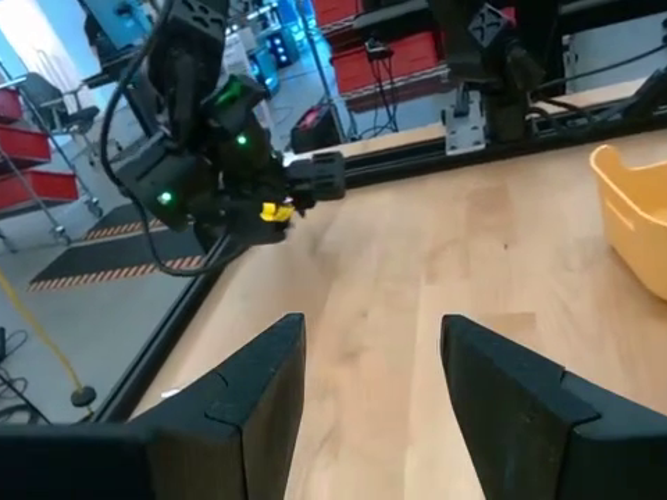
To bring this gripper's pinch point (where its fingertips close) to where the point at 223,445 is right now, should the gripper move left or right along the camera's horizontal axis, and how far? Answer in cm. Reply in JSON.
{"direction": "left", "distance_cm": 2.4}

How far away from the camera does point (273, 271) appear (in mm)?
529

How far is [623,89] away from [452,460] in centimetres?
57.5

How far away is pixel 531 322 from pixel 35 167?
12.568 ft

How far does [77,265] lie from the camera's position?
2.99 m

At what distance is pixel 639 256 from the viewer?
12.10 inches

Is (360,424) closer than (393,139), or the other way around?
(360,424)

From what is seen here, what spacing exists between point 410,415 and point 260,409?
27.3 cm

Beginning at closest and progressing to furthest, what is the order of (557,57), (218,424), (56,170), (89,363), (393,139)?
(218,424) < (393,139) < (557,57) < (89,363) < (56,170)

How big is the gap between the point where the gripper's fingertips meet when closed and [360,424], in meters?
0.23

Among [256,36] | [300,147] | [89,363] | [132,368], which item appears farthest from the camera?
[256,36]

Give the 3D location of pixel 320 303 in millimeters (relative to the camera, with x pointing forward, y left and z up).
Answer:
(450, 13, -53)

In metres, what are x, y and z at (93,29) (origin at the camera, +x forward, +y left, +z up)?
(3.702, 1.961, 1.802)

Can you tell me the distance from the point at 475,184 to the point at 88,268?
2.95 m

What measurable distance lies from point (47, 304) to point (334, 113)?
2.02 m

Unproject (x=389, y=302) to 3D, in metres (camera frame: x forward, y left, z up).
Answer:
(0.419, -0.052, -0.049)

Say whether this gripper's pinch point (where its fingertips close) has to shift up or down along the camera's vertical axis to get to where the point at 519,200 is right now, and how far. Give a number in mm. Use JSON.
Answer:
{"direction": "up", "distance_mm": 74}

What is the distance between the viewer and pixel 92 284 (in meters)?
2.69

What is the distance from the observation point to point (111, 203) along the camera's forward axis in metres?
3.88

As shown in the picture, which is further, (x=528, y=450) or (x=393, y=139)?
(x=393, y=139)

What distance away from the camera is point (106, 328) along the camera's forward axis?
7.295 feet

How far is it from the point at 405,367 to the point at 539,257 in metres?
0.17

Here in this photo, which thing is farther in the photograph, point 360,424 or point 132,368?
point 132,368

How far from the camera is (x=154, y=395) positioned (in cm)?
41.4

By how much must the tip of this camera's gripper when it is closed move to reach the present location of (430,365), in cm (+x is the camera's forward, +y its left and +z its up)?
(23.4, -6.2, -6.9)

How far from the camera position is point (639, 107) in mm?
510

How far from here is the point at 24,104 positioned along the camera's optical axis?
3319mm
